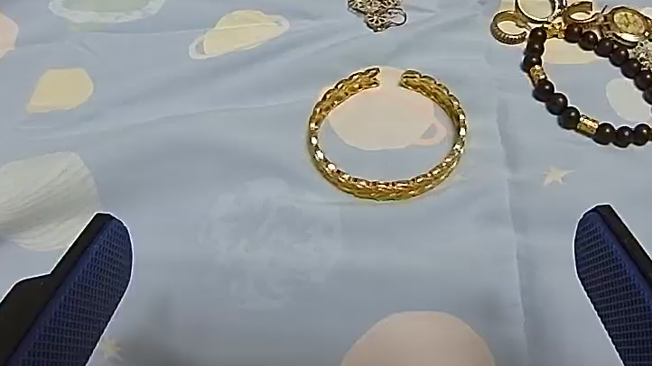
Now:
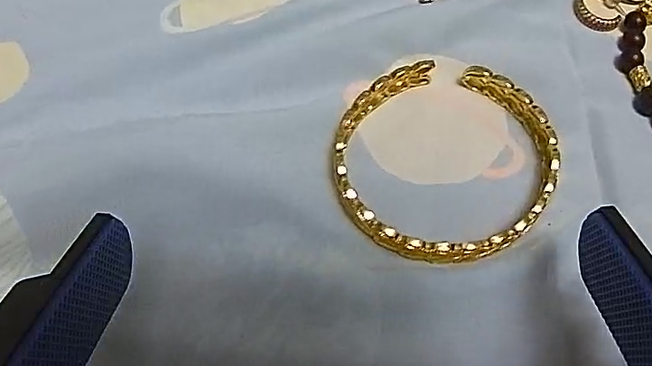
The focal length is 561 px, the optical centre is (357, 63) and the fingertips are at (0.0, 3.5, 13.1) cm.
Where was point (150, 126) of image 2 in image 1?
[184, 119]
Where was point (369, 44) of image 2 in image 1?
[337, 61]
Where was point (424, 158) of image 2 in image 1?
[374, 133]
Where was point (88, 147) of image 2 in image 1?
[141, 133]
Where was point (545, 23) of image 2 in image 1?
[469, 41]
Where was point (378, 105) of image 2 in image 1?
[342, 101]
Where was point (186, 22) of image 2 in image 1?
[208, 51]
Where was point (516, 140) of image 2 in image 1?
[440, 120]
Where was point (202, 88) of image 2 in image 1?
[220, 94]
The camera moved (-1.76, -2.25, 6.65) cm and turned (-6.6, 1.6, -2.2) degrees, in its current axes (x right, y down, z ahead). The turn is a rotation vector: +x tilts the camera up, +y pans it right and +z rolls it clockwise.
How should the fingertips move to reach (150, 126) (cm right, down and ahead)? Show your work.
Same point in image 1: (184, 119)
Lens distortion: small
Corrected for the turn = (184, 119) rotated by (6.6, -1.6, 2.2) degrees = (167, 47)
Disparity in y = 47 - 126 = -79 px
Pixels from centre = 47 - 63 = -16 px
Depth = (focal length × move down - pixels from centre × move ahead) / disparity = (561 × (-2.25) - (-16) × 6.65) / (-79) = (-1262.25 - (-106.4)) / (-79) = -1155.85 / (-79) = 14.6 cm
Right of the camera ≈ -5.7 cm
Down from the camera ≈ 1.7 cm
From the fingertips = (right, down, depth) - fingertips = (-5.7, 1.7, 14.6) - (0.0, 3.5, 13.1) = (-5.7, -1.8, 1.5) cm
Would the fingertips close on that exact spot? no
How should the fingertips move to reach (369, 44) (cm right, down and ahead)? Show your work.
Same point in image 1: (337, 61)
Lens distortion: small
Corrected for the turn = (337, 61) rotated by (6.6, -1.6, 2.2) degrees = (322, -5)
Disparity in y = -5 - 44 = -49 px
Pixels from centre = -5 - 63 = -68 px
Depth = (focal length × move down - pixels from centre × move ahead) / disparity = (561 × (-2.25) - (-68) × 6.65) / (-49) = (-1262.25 - (-452.2)) / (-49) = -810.05 / (-49) = 16.5 cm
Right of the camera = (x - centre x) × depth / focal length = (369 - 357) × 16.5 / 561 = 0.4 cm
Down from the camera = (y - centre y) × depth / focal length = (44 - 63) × 16.5 / 561 = -0.6 cm
From the fingertips = (right, down, depth) - fingertips = (0.4, -0.6, 16.5) - (0.0, 3.5, 13.1) = (0.4, -4.1, 3.4) cm
Would the fingertips close on that exact spot? no
